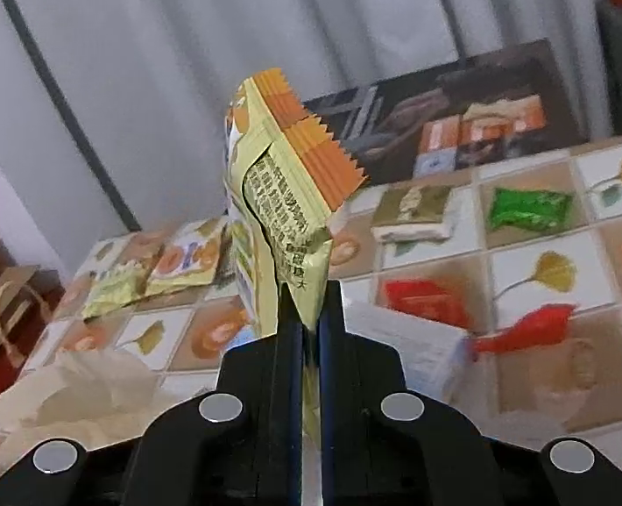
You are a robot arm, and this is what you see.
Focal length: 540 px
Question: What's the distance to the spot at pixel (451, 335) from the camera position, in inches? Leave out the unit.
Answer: 11

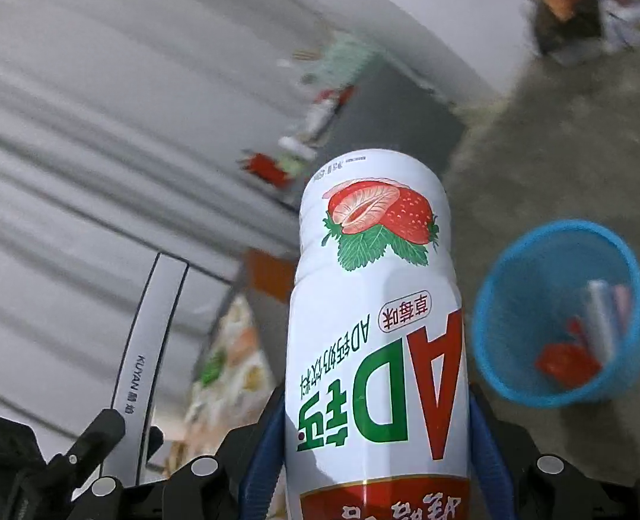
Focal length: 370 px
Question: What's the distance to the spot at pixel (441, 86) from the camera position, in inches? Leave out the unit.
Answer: 45

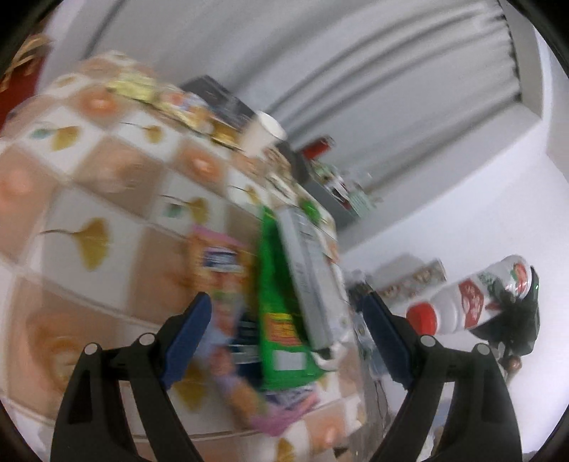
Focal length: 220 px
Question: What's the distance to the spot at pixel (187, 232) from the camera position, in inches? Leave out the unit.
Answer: 9

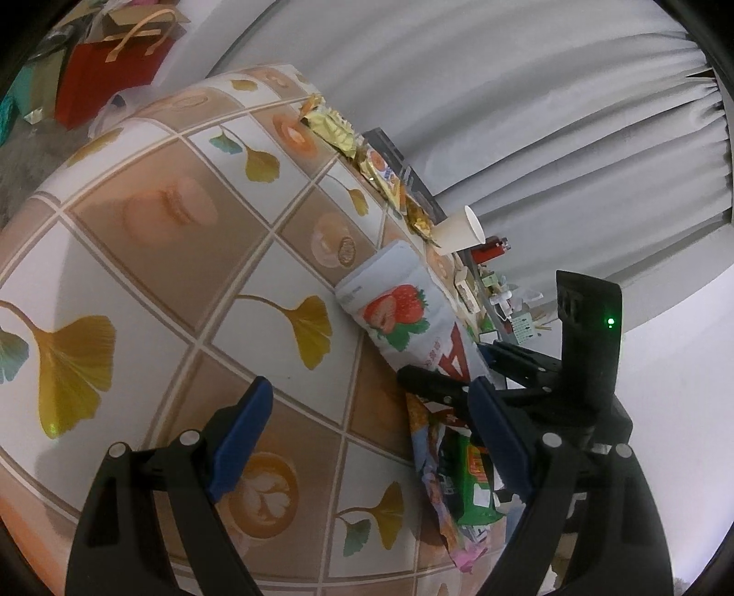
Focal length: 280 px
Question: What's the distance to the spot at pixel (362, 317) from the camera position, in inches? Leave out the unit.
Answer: 7

